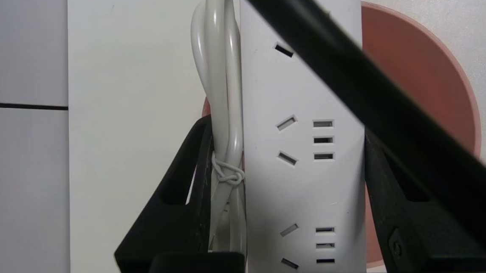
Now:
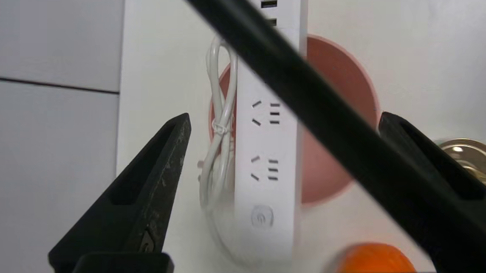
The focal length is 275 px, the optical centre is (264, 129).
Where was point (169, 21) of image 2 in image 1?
[132, 8]
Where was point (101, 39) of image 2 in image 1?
[35, 35]
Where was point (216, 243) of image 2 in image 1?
out of view
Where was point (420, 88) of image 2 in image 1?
out of view
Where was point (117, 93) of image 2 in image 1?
[65, 108]
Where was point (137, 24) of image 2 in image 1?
[88, 16]
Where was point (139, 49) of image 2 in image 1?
[93, 48]
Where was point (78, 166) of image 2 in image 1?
[5, 217]
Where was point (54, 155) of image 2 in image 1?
out of view
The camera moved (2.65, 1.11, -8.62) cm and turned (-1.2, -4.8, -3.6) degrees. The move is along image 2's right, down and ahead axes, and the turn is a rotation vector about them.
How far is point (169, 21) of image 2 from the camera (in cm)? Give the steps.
Match in image 1: (132, 8)
Lens distortion: small
Without the rotation = (132, 8) rotated by (1.2, 4.8, 3.6) degrees = (166, -2)
Parallax in y = -2 − 21 = -23 px
Pixels from centre = -2 − 129 = -131 px
Depth = (focal length × move down − pixels from centre × move ahead) / parallax = (275 × 1.11 − (-131) × (-8.62)) / (-23) = (305.25 − 1129.22) / (-23) = -823.97 / (-23) = 35.8 cm
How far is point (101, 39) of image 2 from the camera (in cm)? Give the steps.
Match in image 1: (35, 35)
Lens distortion: small
Without the rotation = (35, 35) rotated by (1.2, 4.8, 3.6) degrees = (76, 22)
Parallax in x = 76 − 101 = -25 px
Pixels from centre = 76 − 264 = -188 px
Depth = (focal length × move right − pixels from centre × move ahead) / parallax = (275 × 2.65 − (-188) × (-8.62)) / (-25) = (728.75 − 1620.56) / (-25) = -891.81 / (-25) = 35.7 cm
